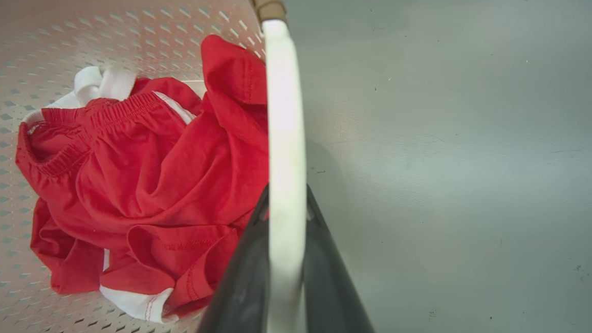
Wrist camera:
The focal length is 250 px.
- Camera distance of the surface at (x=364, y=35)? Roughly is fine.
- It's roughly 10 inches from the lens.
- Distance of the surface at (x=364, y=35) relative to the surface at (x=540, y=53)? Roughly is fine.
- About 6 inches.
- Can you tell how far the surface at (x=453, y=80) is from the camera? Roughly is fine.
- Roughly 9 inches from the viewpoint.
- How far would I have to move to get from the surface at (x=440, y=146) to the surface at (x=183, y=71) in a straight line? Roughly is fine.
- It comes to 9 inches.
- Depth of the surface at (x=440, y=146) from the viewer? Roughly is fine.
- That's 9 inches.
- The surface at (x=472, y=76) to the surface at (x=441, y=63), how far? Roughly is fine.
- Around 1 inch, point to point.
